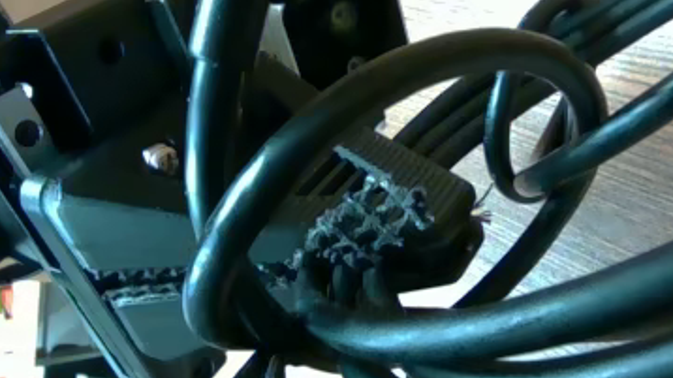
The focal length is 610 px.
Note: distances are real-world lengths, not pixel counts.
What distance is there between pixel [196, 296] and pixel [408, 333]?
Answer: 2.8 centimetres
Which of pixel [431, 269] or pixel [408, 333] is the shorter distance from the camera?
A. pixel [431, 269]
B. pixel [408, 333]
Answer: B. pixel [408, 333]
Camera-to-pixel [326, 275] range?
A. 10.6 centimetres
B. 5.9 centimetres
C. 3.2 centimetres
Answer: A. 10.6 centimetres
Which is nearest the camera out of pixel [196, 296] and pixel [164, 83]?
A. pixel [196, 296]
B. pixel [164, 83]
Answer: A. pixel [196, 296]
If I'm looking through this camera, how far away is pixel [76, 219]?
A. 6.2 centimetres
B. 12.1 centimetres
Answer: B. 12.1 centimetres
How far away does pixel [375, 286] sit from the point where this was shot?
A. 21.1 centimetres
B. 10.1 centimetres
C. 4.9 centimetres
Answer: B. 10.1 centimetres
